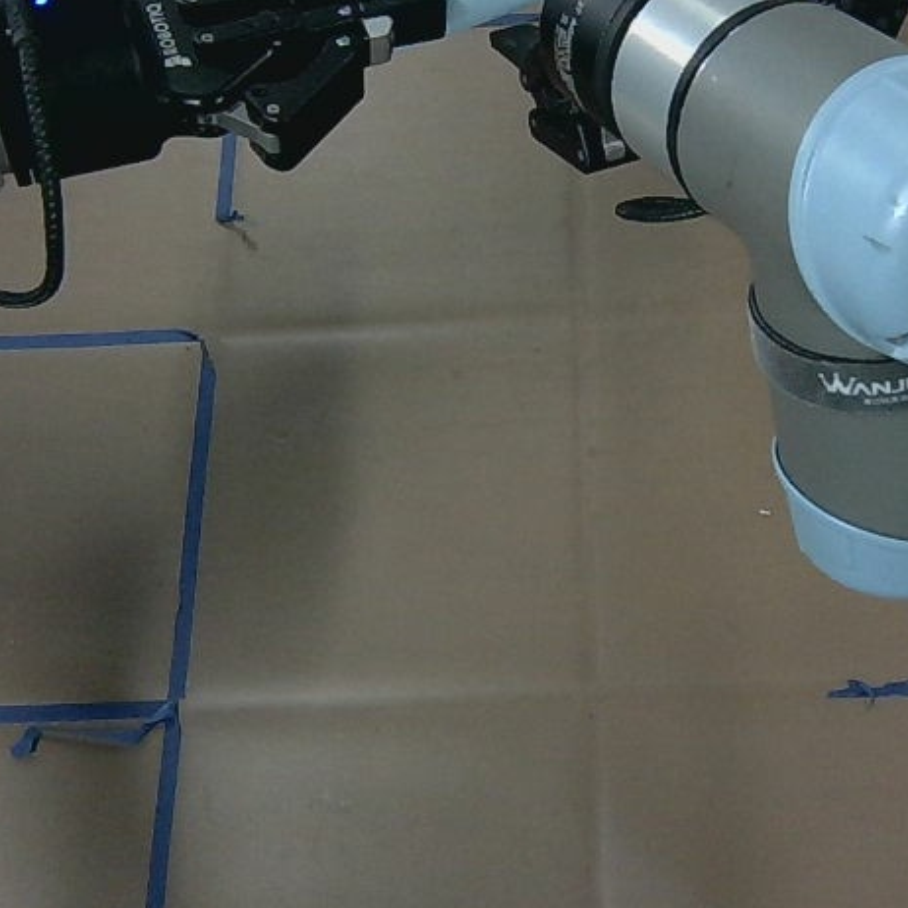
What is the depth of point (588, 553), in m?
0.824
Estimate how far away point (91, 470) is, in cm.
86.5
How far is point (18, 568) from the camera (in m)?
0.835
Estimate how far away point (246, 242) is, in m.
0.927
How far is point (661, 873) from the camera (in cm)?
74.4
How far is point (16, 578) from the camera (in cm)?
83.2
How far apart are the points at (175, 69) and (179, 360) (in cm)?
39.4
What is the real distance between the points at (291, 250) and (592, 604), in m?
0.313
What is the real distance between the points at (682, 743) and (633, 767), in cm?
3.1
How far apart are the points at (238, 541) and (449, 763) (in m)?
0.187
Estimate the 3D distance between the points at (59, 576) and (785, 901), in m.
0.461
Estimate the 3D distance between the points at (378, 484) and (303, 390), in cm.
8.1
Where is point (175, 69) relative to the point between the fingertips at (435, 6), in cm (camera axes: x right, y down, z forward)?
-9.5, 3.7, -5.4
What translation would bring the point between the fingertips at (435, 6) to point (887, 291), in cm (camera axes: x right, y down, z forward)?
13.7, 12.9, -22.7
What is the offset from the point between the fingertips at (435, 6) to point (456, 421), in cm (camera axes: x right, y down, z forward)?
-1.1, 19.3, 28.0
